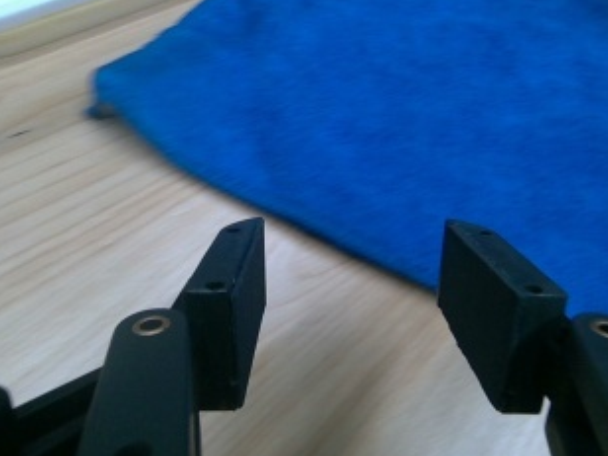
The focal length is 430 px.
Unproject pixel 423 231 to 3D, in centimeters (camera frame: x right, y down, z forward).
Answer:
(4.3, 0.1, 15.3)

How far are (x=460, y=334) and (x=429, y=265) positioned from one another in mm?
58

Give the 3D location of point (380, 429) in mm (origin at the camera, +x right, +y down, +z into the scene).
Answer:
(21, 56, 119)

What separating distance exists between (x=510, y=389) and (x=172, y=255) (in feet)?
0.343

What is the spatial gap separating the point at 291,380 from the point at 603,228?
135 millimetres

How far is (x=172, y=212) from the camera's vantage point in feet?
0.488

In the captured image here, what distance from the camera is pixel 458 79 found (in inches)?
7.93

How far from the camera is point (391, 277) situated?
0.146m

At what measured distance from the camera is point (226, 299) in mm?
71

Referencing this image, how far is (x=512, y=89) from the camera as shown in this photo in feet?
0.672

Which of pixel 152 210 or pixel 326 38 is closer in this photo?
pixel 152 210

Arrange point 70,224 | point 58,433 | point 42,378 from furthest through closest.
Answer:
1. point 70,224
2. point 42,378
3. point 58,433

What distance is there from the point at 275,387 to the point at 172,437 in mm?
77

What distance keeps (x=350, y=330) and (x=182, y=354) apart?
0.080m

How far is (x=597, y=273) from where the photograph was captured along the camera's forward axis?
152 millimetres

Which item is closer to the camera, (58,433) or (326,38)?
(58,433)

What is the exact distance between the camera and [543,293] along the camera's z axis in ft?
0.226

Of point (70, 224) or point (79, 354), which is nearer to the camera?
point (79, 354)

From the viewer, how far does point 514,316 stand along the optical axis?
70 mm

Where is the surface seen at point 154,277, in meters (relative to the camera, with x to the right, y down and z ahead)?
(-0.047, 0.015, 0.135)

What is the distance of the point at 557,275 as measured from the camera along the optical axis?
0.493 ft

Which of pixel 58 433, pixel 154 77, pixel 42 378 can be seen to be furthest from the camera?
pixel 154 77

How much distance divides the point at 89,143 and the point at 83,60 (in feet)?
0.153
